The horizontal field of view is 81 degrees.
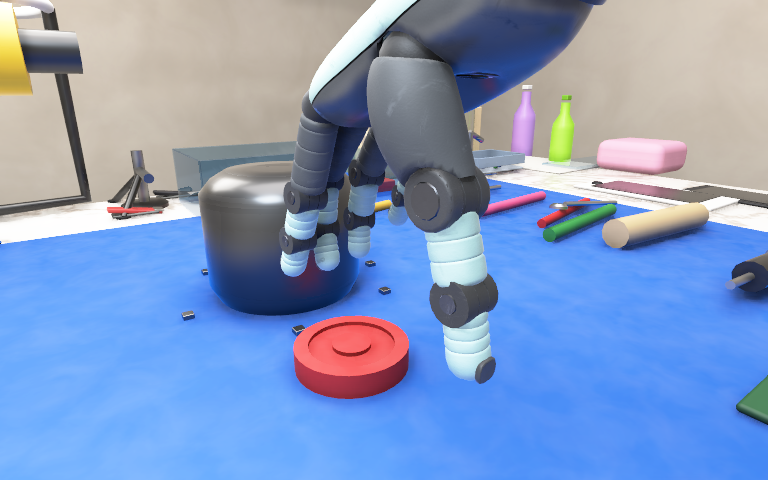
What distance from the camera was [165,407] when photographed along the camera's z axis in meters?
0.36

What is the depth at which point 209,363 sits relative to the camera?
1.393 feet

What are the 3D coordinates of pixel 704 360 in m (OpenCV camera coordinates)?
(0.303, 0.114, 0.427)

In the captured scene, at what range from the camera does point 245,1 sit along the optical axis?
8.300 feet

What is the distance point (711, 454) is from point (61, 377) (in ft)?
1.72

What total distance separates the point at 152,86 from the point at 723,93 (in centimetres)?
274.5

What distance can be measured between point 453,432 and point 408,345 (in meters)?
0.09

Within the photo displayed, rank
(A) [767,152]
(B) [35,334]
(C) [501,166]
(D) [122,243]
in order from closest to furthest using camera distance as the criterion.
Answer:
(B) [35,334], (D) [122,243], (C) [501,166], (A) [767,152]

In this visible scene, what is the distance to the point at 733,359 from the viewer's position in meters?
0.43

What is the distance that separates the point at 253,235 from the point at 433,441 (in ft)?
0.90

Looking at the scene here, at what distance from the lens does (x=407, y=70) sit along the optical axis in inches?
5.38

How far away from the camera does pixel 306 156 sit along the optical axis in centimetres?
19.9

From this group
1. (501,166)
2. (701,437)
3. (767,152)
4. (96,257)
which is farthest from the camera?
(767,152)

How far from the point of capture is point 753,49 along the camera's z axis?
1888 millimetres

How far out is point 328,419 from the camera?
0.35 m

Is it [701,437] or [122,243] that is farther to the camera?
[122,243]

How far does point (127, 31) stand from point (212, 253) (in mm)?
2309

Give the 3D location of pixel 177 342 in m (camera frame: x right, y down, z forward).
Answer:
(-0.210, 0.104, 0.461)

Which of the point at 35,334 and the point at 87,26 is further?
the point at 87,26

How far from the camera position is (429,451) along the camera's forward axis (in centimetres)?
31.9

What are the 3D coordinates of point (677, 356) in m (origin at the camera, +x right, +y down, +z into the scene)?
(0.281, 0.112, 0.434)

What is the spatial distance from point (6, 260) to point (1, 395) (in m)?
0.41

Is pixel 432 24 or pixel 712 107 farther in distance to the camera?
pixel 712 107
